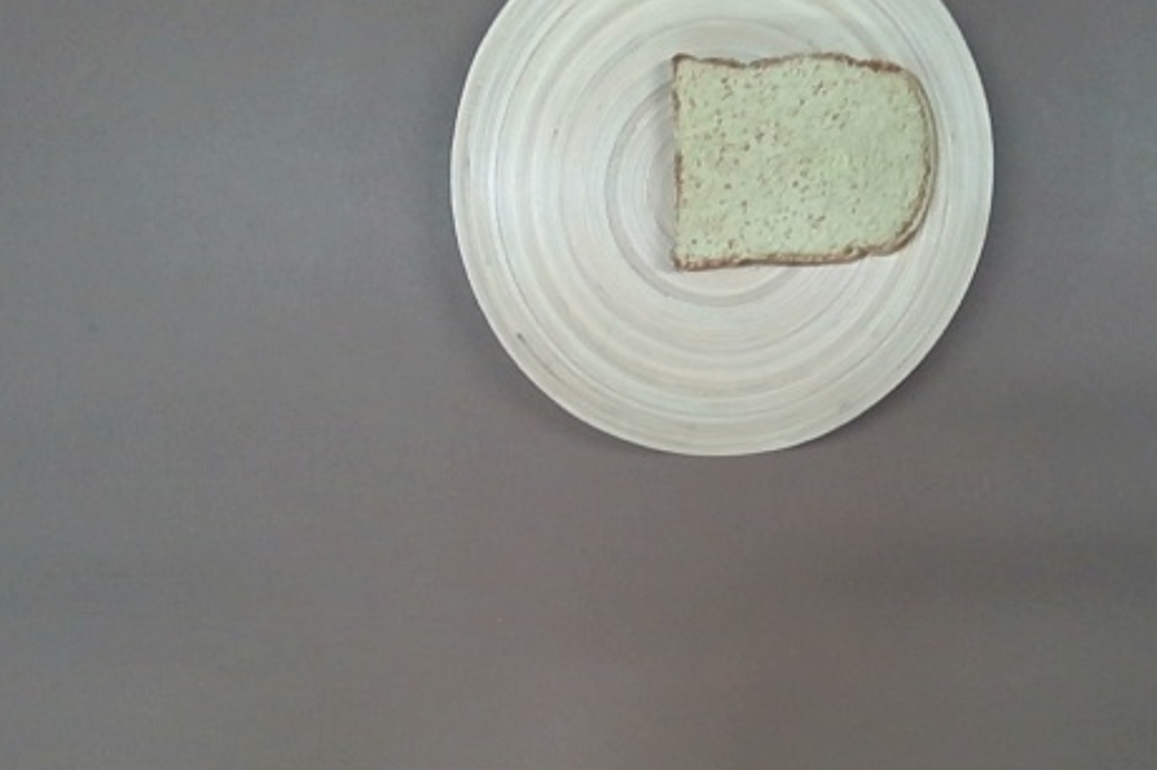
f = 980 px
Does the slice measure wider than 20 cm?
[1] Yes [2] No
Answer: [2]
In the displayed image, does the plate at (740, 361) lie down or up relative to the slice?
[1] up [2] down
Answer: [2]
